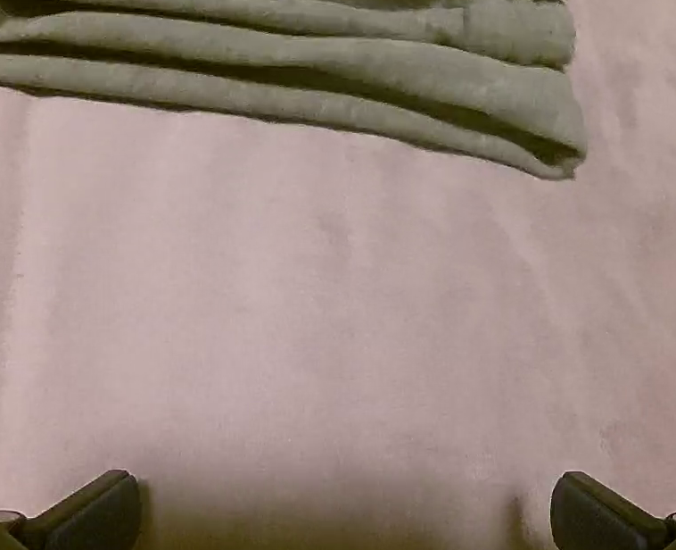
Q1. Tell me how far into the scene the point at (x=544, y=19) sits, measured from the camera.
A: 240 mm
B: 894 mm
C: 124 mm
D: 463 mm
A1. A: 240 mm

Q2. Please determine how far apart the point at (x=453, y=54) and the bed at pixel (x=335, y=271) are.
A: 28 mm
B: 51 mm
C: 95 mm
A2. C: 95 mm

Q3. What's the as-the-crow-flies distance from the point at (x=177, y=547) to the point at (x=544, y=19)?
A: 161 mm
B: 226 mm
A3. B: 226 mm

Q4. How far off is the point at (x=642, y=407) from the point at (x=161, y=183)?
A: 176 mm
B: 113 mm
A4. A: 176 mm

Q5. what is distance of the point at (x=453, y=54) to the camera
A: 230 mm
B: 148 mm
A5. A: 230 mm

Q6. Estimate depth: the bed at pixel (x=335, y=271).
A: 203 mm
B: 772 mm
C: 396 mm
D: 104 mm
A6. A: 203 mm

